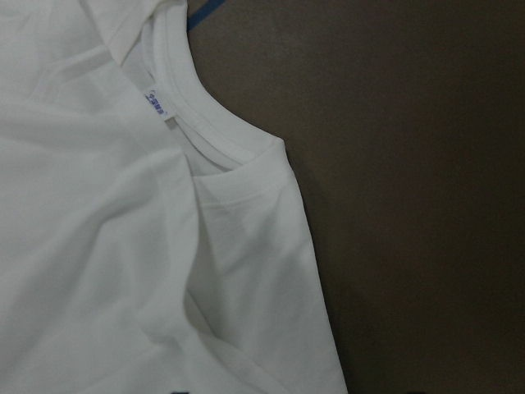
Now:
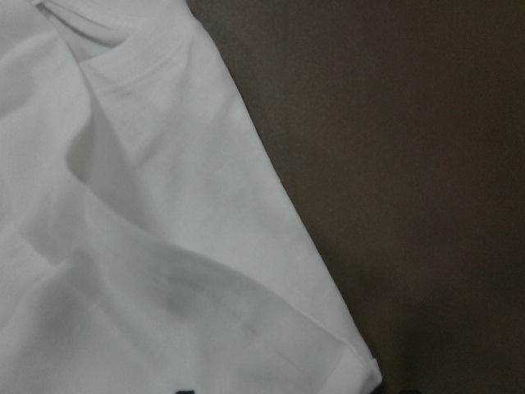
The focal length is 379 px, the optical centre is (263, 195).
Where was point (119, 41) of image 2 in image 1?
[227, 167]
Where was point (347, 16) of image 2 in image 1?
[409, 195]
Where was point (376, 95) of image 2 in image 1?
[417, 270]
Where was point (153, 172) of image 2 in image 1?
[234, 283]
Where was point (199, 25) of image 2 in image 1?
[291, 173]
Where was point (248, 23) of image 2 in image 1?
[329, 180]
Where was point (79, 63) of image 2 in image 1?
[193, 177]
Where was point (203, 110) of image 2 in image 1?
[280, 244]
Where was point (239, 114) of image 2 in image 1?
[307, 255]
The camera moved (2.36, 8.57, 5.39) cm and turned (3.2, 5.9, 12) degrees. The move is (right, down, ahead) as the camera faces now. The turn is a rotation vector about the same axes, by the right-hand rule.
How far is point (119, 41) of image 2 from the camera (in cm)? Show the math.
Same point in image 1: (227, 167)
Lens distortion: small
Without the rotation = (227, 167) rotated by (-3.2, -5.9, -12) degrees = (185, 200)
Disparity in y = 200 - 41 = 159 px
Pixels from centre = 200 - 195 = 5 px
Depth = (focal length * move down - pixels from centre * move ahead) / disparity = (379 * 8.57 - 5 * 5.39) / 159 = (3248.03 - 26.95) / 159 = 3221.08 / 159 = 20.3 cm
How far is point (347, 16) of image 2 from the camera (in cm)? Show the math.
Same point in image 1: (409, 195)
Lens distortion: small
Without the rotation = (409, 195) rotated by (-3.2, -5.9, -12) degrees = (365, 190)
Disparity in y = 190 - 16 = 174 px
Pixels from centre = 190 - 195 = -5 px
Depth = (focal length * move down - pixels from centre * move ahead) / disparity = (379 * 8.57 - (-5) * 5.39) / 174 = (3248.03 - (-26.95)) / 174 = 3274.98 / 174 = 18.8 cm
